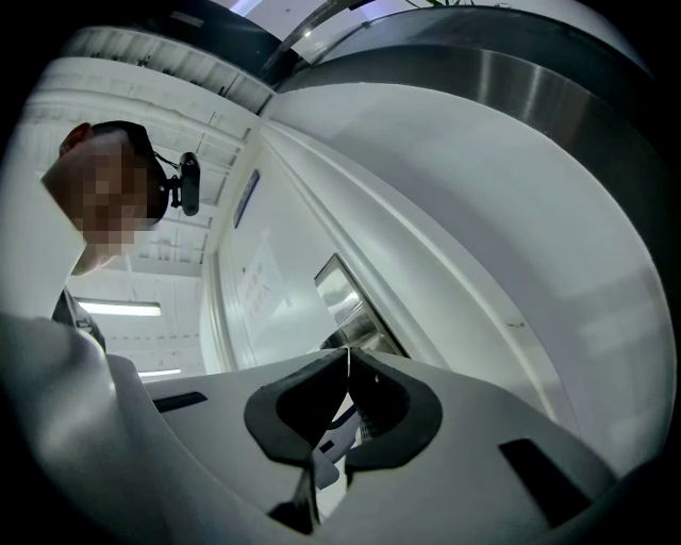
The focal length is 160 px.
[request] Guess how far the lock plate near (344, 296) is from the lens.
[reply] Its depth is about 25 centimetres.
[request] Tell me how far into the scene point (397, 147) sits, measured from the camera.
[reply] I'd estimate 19 centimetres.
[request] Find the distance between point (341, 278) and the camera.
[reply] Point (341, 278) sits about 26 centimetres away.
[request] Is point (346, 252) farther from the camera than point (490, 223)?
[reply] Yes.
